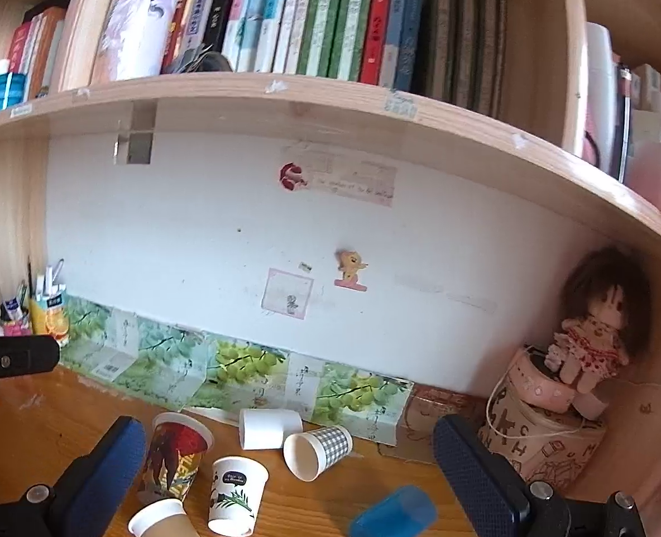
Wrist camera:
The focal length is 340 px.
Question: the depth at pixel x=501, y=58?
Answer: Looking through the camera, pixel x=501, y=58 is about 280 millimetres away.

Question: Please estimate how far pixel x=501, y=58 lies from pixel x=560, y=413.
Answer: As the crow flies, pixel x=501, y=58 to pixel x=560, y=413 is 489 millimetres.

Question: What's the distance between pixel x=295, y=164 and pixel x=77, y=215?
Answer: distance from pixel x=295, y=164 to pixel x=77, y=215 is roughly 443 millimetres

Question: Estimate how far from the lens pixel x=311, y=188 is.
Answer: As far as I can tell, pixel x=311, y=188 is 493 millimetres from the camera.

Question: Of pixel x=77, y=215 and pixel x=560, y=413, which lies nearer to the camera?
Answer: For pixel x=77, y=215 versus pixel x=560, y=413, closer to the camera is pixel x=560, y=413.

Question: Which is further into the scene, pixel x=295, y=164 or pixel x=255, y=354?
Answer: Of the two, pixel x=295, y=164 and pixel x=255, y=354, the farther is pixel x=255, y=354.

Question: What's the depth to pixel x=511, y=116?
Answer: The range from the camera to pixel x=511, y=116 is 268 millimetres.

